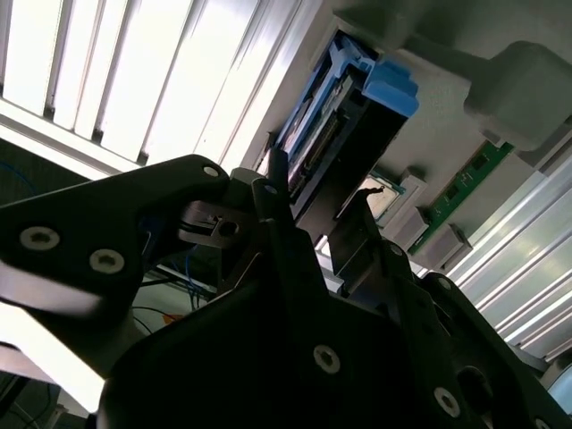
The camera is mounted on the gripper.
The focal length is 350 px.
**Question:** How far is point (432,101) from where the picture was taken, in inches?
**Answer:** 9.9in

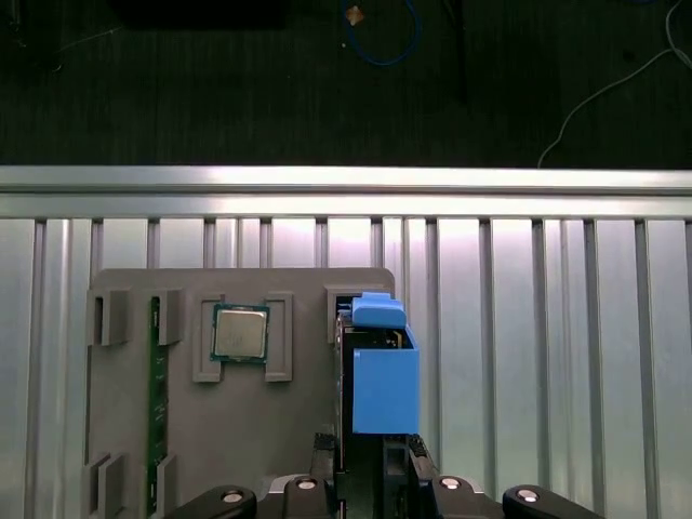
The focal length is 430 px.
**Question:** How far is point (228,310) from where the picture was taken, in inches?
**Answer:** 11.0in

